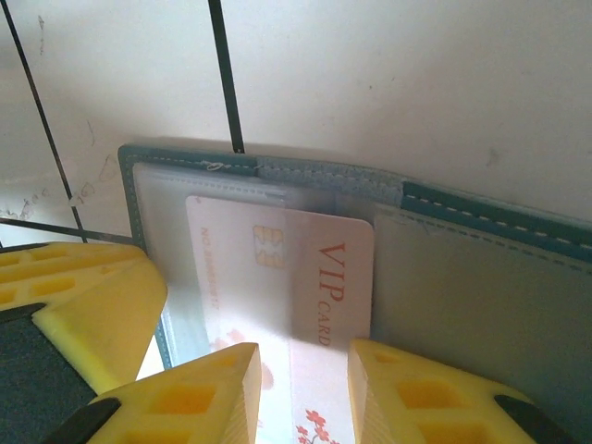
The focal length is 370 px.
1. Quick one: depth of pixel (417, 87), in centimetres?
7.4 centimetres
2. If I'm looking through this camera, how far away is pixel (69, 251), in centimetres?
12.0 centimetres
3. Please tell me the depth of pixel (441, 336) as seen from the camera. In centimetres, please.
8.7 centimetres
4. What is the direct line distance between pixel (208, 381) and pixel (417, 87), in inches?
2.8 inches
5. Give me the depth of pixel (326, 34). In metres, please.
0.080 metres
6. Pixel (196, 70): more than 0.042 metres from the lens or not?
yes
